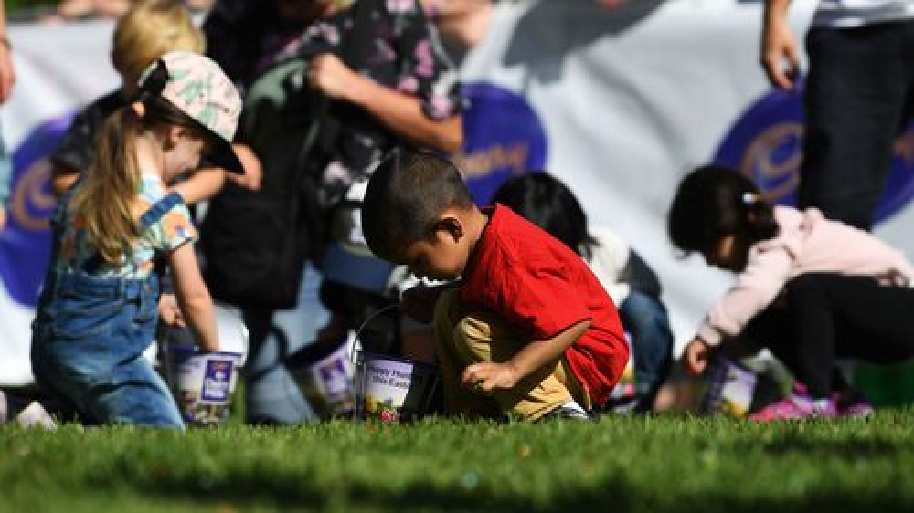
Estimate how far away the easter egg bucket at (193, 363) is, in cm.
1303.1
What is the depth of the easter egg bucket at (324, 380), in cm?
1478.1
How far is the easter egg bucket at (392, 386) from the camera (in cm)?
1096.9
